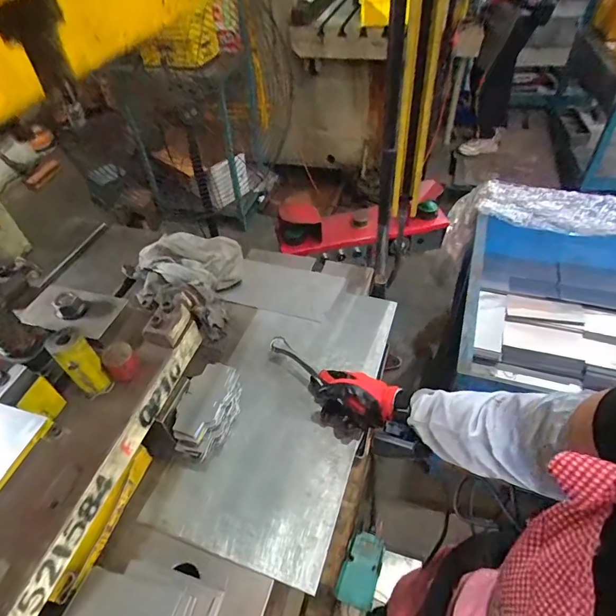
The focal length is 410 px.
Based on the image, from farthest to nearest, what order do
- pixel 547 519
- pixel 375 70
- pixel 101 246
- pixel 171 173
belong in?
pixel 171 173
pixel 375 70
pixel 101 246
pixel 547 519

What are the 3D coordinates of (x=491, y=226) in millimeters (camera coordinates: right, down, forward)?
(714, -316, 1608)

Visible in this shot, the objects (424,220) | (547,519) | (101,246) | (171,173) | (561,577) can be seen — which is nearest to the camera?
(561,577)

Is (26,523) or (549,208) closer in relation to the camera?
(26,523)

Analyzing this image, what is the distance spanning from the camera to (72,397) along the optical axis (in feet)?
1.800

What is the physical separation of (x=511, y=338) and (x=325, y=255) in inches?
29.71

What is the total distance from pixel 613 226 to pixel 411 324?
1.018 meters

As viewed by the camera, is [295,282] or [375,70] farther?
[375,70]

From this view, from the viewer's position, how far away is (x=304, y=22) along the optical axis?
229.3 centimetres

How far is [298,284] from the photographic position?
853mm

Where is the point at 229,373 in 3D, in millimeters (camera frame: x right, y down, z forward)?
(-120, 101, 637)

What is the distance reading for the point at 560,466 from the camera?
8.62 inches

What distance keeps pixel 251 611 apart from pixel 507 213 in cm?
156.3

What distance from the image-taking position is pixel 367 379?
0.623m

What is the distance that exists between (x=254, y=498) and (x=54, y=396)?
0.300 m

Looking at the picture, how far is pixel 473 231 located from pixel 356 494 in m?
1.063

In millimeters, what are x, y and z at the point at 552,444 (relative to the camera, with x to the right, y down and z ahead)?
(209, 116, 353)

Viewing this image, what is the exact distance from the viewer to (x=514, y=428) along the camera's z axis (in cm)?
42.3

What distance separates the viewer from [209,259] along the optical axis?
0.888 metres

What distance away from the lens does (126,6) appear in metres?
0.246

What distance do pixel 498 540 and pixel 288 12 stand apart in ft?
8.725

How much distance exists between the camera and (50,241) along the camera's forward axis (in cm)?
105.7
